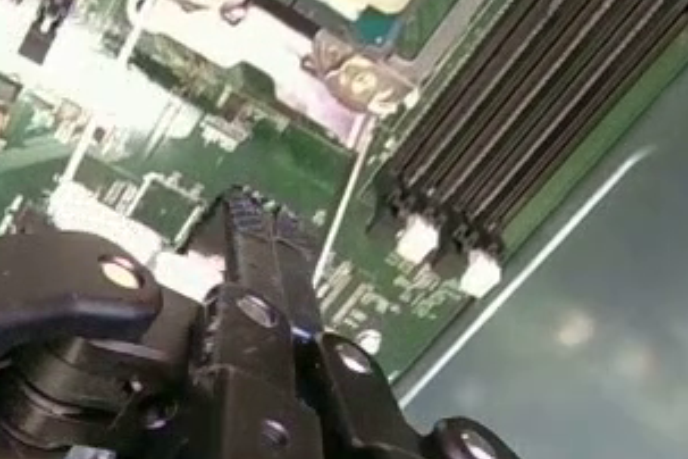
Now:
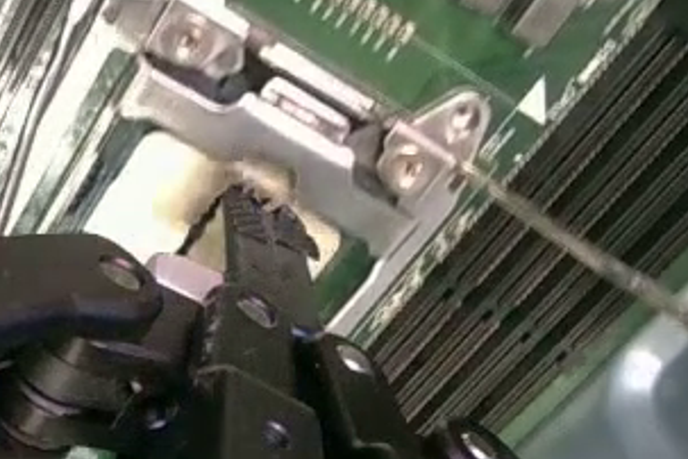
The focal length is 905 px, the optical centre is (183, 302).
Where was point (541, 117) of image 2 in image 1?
out of view
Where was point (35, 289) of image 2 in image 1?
on the gripper
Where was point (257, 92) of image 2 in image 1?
out of view
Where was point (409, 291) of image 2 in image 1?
out of view
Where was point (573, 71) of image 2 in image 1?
out of view
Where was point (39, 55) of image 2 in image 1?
out of view
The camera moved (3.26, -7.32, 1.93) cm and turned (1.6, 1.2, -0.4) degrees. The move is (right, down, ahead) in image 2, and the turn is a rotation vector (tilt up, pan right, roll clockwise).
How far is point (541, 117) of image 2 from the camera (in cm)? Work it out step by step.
Same point in image 1: out of view, so can't triangulate
Estimated depth ≈ 16.3 cm
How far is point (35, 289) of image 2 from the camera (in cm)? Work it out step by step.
Same point in image 1: it moves with the camera, so can't triangulate
Estimated depth ≈ 10.1 cm
